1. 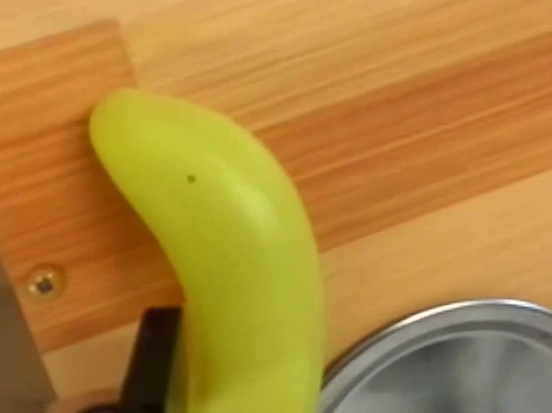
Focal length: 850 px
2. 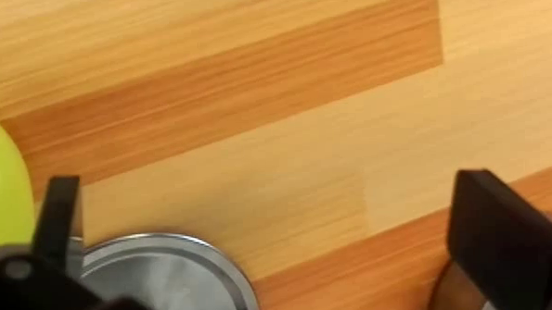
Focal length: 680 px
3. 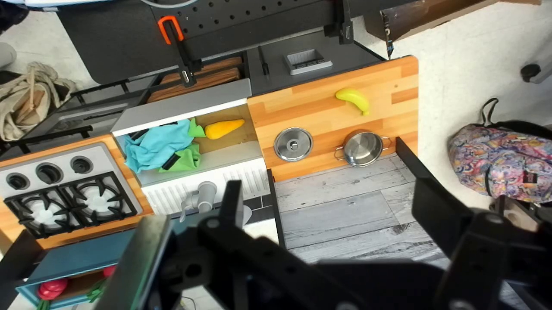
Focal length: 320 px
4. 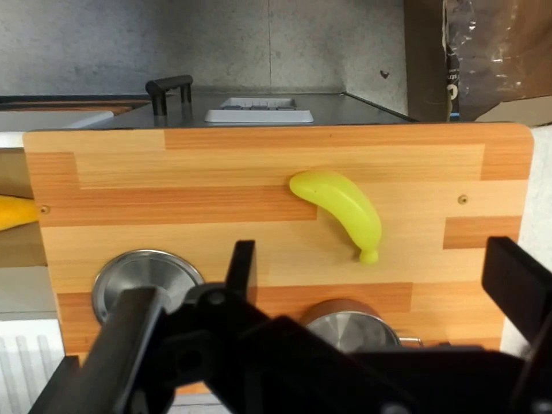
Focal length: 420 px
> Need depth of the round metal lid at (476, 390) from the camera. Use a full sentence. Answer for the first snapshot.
The round metal lid at (476, 390) is at a depth of 20 centimeters.
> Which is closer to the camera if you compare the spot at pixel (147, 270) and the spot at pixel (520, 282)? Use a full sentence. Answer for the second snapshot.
Weighing the spot at pixel (147, 270) against the spot at pixel (520, 282) for camera distance, the nearer is the spot at pixel (520, 282).
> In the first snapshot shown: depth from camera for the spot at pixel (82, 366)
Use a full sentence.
The photo places the spot at pixel (82, 366) at a depth of 17 centimeters.
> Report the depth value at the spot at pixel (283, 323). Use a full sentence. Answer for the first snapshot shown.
From where the picture was taken, the spot at pixel (283, 323) is about 16 centimeters away.
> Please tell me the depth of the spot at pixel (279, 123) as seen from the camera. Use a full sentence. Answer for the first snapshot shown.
The distance between the camera and the spot at pixel (279, 123) comes out to 17 centimeters.
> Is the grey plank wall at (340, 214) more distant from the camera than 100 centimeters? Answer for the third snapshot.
no
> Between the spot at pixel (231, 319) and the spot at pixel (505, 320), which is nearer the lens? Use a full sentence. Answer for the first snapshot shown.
Out of the spot at pixel (505, 320) and the spot at pixel (231, 319), closest to the camera is the spot at pixel (231, 319).
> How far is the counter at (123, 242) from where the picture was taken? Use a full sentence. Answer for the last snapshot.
The photo places the counter at (123, 242) at a depth of 35 centimeters.
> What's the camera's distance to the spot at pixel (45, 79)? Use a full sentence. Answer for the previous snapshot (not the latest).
The estimated depth of the spot at pixel (45, 79) from the camera is 121 centimeters.
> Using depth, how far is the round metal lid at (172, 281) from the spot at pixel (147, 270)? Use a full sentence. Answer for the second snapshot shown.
The direct distance between the round metal lid at (172, 281) and the spot at pixel (147, 270) works out to 1 centimeter.
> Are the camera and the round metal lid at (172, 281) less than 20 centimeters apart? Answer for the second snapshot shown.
no
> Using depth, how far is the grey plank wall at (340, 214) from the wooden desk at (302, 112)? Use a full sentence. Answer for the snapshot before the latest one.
distance from the grey plank wall at (340, 214) to the wooden desk at (302, 112) is roughly 26 centimeters
